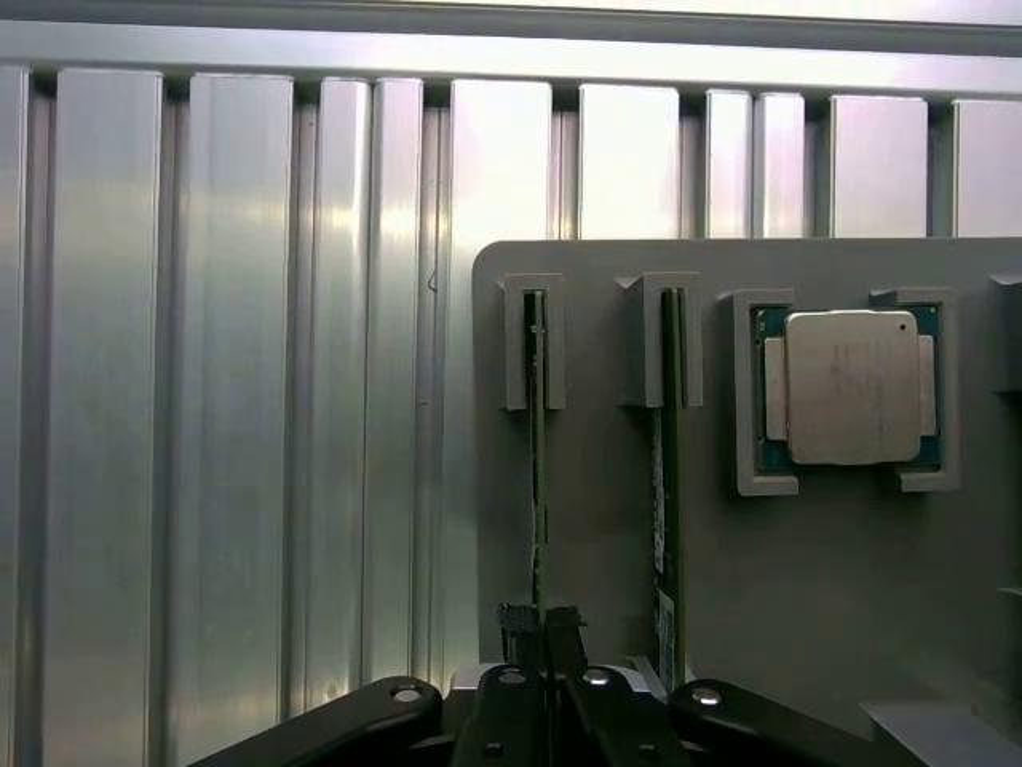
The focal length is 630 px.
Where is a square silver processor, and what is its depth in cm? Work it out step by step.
Location: (850, 360)
Opposite edges: (851, 312), (855, 464)
Span in the image = sqrt((855 - 851)**2 + (464 - 312)**2) = 152 px
Physical span ~ 4.2 cm
Depth = focal length * physical span / span in the image = 630 * 4.2 / 152 = 17.4 cm
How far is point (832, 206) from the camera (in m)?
0.196
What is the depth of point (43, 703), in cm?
18.7
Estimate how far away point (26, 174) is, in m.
0.188
